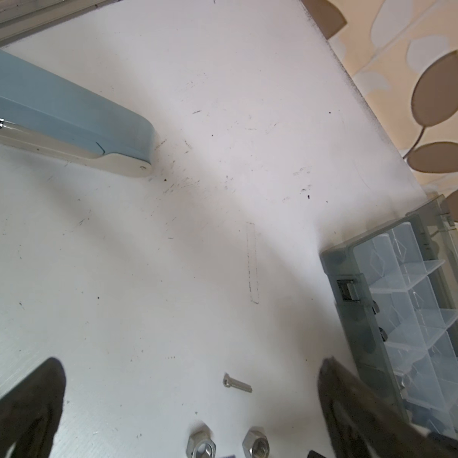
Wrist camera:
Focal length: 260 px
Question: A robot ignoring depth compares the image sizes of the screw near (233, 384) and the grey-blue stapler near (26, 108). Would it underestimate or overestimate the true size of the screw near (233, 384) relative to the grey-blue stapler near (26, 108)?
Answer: underestimate

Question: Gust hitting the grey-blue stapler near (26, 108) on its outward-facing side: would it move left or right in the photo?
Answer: right

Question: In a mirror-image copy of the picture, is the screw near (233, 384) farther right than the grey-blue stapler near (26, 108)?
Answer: no

